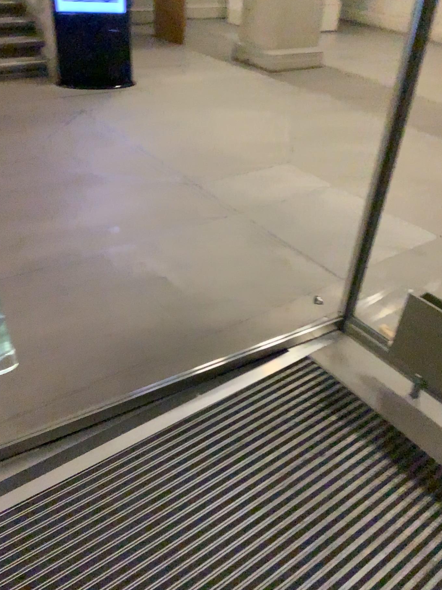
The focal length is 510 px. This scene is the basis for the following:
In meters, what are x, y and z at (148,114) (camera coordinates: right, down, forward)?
(-0.65, -1.62, 4.61)

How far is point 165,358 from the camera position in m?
2.04

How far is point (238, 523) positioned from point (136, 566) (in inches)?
12.0

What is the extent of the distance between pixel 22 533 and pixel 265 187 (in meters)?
2.59

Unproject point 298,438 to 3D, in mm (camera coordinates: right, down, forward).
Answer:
(264, 484, 1747)

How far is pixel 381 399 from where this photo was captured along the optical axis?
191cm

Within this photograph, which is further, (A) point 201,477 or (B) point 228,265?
(B) point 228,265

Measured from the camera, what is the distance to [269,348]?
2.09 m

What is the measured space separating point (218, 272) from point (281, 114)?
2.82 metres

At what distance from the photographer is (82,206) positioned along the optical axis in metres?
3.05

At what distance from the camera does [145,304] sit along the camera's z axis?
2318 millimetres

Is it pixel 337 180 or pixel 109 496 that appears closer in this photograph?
pixel 109 496

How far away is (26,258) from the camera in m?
2.56

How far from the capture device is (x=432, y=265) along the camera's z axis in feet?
8.95

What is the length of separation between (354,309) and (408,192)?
5.20ft

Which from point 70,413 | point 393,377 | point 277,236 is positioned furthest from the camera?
point 277,236

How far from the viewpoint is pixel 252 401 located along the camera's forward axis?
1868 mm

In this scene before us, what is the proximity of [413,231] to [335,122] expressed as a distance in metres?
2.07

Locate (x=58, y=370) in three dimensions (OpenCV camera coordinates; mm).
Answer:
(-610, 281, 1936)

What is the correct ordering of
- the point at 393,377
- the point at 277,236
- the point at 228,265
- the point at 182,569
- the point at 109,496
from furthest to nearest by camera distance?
the point at 277,236 → the point at 228,265 → the point at 393,377 → the point at 109,496 → the point at 182,569

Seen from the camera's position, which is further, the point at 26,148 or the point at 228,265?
the point at 26,148

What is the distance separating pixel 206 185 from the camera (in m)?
3.41

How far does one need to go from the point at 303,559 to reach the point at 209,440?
1.54 feet
